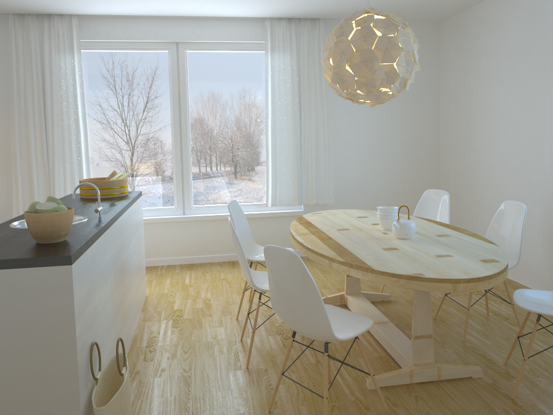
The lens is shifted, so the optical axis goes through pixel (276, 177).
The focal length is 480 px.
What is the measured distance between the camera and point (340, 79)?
3.06 meters

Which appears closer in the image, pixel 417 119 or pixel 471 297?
pixel 471 297

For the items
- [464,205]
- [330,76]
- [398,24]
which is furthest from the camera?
[464,205]

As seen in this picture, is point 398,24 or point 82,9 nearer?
point 398,24

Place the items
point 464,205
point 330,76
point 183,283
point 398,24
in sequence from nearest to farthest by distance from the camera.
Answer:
1. point 398,24
2. point 330,76
3. point 183,283
4. point 464,205

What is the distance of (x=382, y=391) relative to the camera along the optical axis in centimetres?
261

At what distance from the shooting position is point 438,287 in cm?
222

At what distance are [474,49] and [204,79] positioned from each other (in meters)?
2.90

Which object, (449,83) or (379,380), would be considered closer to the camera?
(379,380)

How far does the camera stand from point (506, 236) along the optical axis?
11.3ft

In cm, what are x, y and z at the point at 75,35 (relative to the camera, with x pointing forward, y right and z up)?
(497, -209, 147)

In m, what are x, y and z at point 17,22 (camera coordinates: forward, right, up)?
(4.86, -2.64, 1.57)

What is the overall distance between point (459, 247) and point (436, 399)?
0.84m

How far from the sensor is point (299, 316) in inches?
86.8

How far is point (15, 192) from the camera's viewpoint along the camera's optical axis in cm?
497

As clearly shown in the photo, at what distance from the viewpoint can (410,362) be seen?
272 centimetres

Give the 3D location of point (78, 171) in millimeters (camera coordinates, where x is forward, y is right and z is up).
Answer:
(5078, -2103, 61)

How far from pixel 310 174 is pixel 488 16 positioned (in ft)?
7.94

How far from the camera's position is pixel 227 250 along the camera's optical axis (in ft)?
17.9

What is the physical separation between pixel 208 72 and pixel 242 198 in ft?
4.85

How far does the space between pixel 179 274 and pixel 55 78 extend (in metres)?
2.40

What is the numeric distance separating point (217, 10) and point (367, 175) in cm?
250

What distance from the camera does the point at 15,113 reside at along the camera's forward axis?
4.91m
